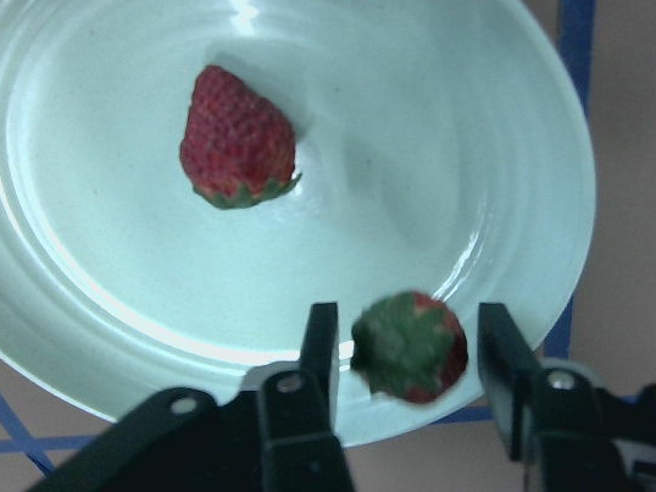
[request] What's the forward offset of the plate at (x=482, y=150) from the fingertips along the tool axis in centimetres?
[reply] 2.1 centimetres
[request] In the wrist cam view, is the plate at (x=482, y=150) up or down from where the gripper points, and by how much?
Options: 4.9 centimetres down | 4.9 centimetres up
[reply] 4.9 centimetres up
[request] Which way must you shift to be aligned with the plate at (x=482, y=150): left or right?
Options: right | left
[reply] right
